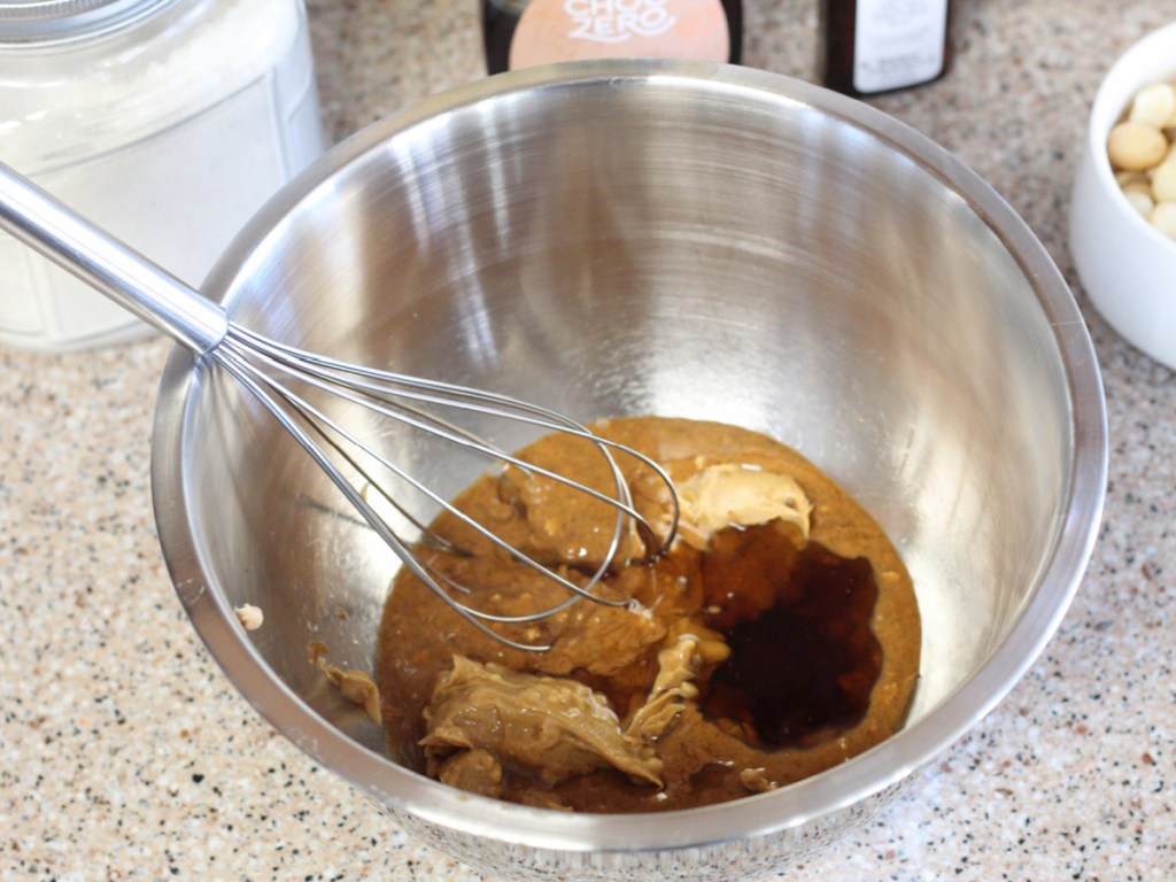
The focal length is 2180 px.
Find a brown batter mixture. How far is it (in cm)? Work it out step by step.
Location: (670, 663)
Endpoints: (378, 677), (914, 596)
Size in pixels = sqrt((914 - 378)^2 + (677 - 596)^2) = 542 px
Real size: about 14.9 cm
Depth = focal length * real size / size in pixels = 2180 * 14.9 / 542 = 59.9 cm
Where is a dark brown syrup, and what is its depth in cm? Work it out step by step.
Location: (789, 637)
Endpoints: (766, 525), (813, 743)
Size in pixels = sqrt((813 - 766)^2 + (743 - 525)^2) = 223 px
Real size: about 6.2 cm
Depth = focal length * real size / size in pixels = 2180 * 6.2 / 223 = 60.6 cm
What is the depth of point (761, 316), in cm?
64.3
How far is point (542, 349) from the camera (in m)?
0.651
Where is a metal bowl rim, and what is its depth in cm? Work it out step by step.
Location: (717, 817)
Endpoints: (180, 590), (1105, 428)
Size in pixels = sqrt((1105 - 180)^2 + (590 - 428)^2) = 939 px
Real size: about 21.5 cm
Depth = focal length * real size / size in pixels = 2180 * 21.5 / 939 = 49.9 cm
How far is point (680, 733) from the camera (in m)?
0.580
